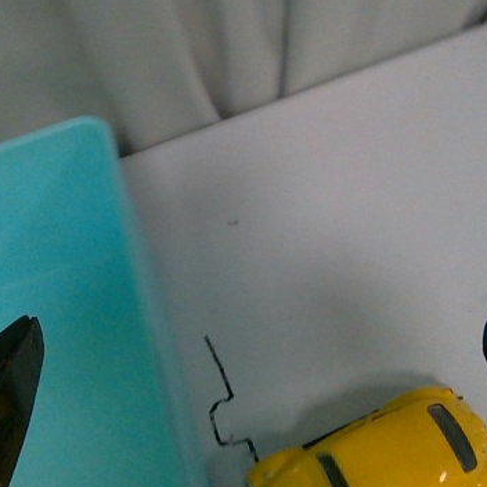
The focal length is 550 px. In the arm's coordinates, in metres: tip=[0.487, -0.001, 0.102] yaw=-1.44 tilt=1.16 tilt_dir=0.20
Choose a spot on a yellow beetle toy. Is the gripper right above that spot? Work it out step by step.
Yellow beetle toy: pixel (375, 479)
Where the gripper would land: (283, 476)
Offset right in the picture ≈ 0.034 m
Offset up in the picture ≈ -0.003 m
Picture right, in the arm's axes = (cos(yaw), sin(yaw)) = (cos(-1.44), sin(-1.44)) = (0.130, -0.991)
Picture up, in the arm's axes = (-sin(yaw), cos(yaw)) = (0.991, 0.130)
Move = offset right × picture right + offset up × picture up = 0.034 × (0.130, -0.991) + (-0.003) × (0.991, 0.130) = (0.001, -0.034) m
New position = tip + move = (0.487, -0.001) + (0.001, -0.034) = (0.488, -0.035) m
Length of the move = √(0.001² + (-0.034)²) = 0.034 m
Lined up (within 0.02 m)? 0.034 ≥ 0.02, so no
